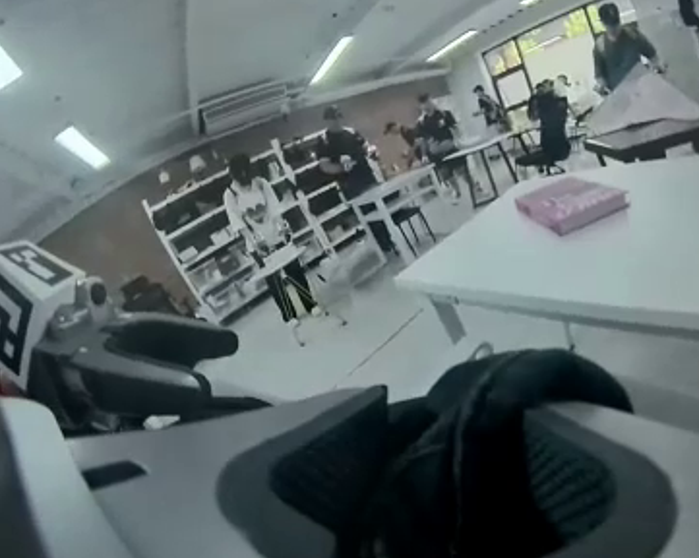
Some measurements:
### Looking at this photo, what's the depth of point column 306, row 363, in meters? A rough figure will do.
2.29 meters

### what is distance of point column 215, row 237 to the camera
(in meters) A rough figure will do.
4.28 meters

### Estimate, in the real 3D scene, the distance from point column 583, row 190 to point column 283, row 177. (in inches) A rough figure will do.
178 inches

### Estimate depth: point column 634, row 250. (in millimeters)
274 millimeters

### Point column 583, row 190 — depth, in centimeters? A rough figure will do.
44 centimeters

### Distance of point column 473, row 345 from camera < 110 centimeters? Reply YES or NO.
YES

